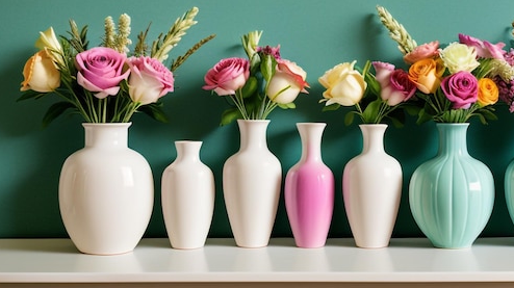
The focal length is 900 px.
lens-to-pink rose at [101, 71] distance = 1.22 m.
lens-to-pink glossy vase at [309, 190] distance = 1.26 m.
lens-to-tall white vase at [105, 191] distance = 1.22 m.
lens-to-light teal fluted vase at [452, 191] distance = 1.25 m.
